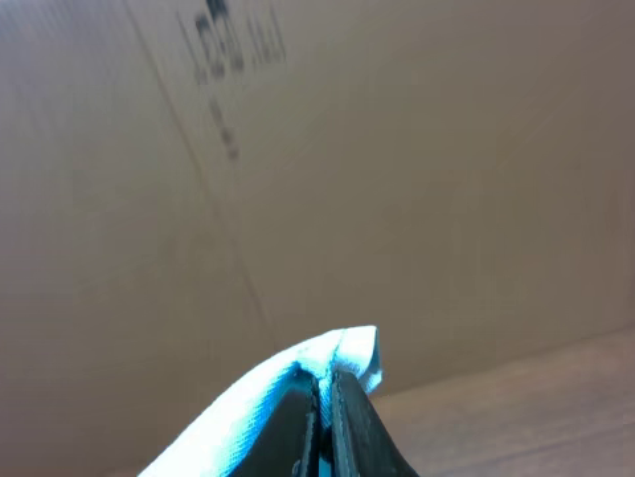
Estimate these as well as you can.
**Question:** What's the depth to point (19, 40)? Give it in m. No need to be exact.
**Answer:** 0.46

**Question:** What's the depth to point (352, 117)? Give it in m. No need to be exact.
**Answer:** 0.55

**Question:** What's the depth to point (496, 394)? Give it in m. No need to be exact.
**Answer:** 0.73

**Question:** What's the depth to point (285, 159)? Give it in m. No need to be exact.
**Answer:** 0.56

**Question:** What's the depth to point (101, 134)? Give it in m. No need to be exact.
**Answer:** 0.52

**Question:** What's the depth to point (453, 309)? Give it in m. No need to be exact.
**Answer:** 0.71

